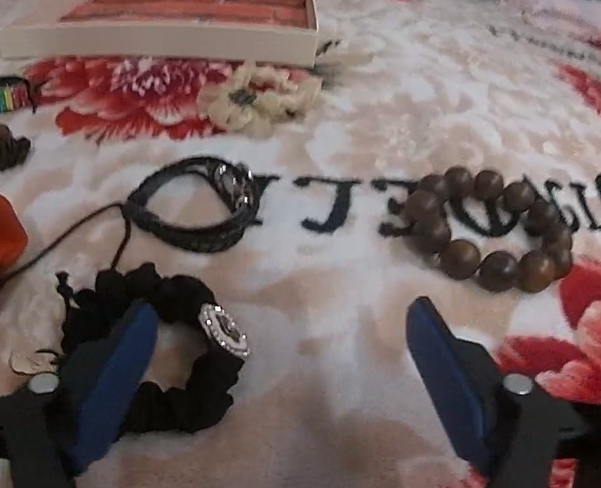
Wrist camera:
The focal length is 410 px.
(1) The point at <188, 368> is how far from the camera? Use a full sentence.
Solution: In camera coordinates, the point at <188, 368> has a depth of 5.3 inches.
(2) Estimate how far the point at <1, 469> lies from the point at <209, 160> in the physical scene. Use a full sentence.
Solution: The direct distance between the point at <209, 160> and the point at <1, 469> works out to 7.1 inches.
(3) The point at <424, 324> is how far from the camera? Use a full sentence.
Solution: The distance from the camera to the point at <424, 324> is 4.2 inches.
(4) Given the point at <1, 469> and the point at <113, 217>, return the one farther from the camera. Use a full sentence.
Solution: As for the point at <1, 469> and the point at <113, 217>, the farther away is the point at <113, 217>.
